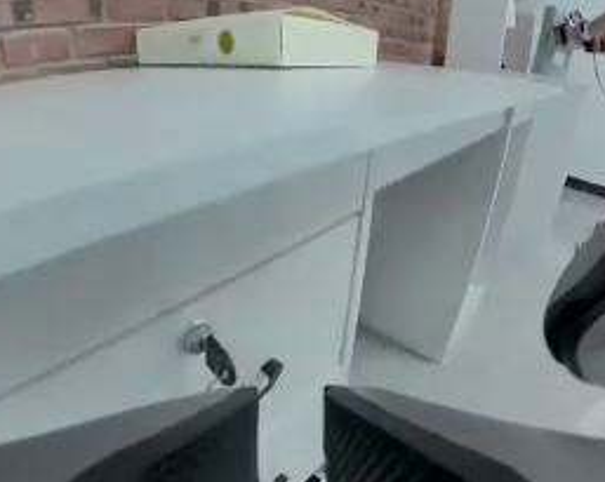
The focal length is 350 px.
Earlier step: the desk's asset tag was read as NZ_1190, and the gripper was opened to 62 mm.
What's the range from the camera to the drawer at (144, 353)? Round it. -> 16 centimeters
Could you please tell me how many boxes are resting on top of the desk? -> One box
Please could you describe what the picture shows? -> Two dark gripper jaws point towards a white desk with keys at its front lock and a pale box on top, beside a brick-patterned wall.
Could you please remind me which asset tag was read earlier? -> NZ_1190
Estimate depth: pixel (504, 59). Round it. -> 153 centimeters
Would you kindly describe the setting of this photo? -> It is an indoor space with a long white desk against a brick-patterned wall and a pale floor.
